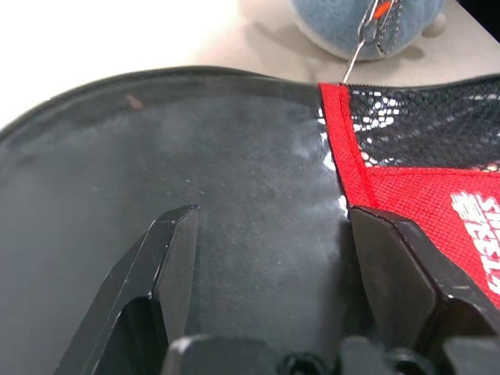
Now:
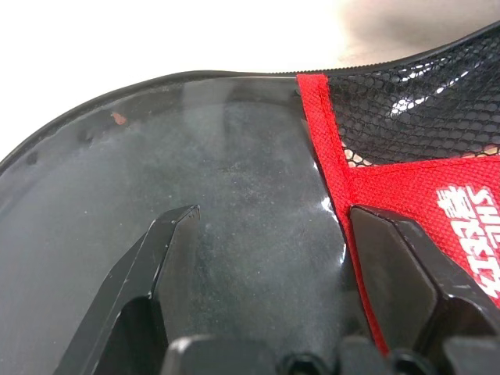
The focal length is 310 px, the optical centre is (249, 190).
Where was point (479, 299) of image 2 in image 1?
on the gripper
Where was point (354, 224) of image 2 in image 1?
on the gripper
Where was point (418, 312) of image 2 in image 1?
on the gripper
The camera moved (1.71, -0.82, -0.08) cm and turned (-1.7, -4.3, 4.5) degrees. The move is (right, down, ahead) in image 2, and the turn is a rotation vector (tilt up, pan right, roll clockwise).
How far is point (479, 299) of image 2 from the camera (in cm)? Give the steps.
Match in image 1: it moves with the camera, so can't triangulate
Estimated depth ≈ 5.9 cm
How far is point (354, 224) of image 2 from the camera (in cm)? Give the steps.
Match in image 1: it moves with the camera, so can't triangulate
Estimated depth ≈ 10.1 cm
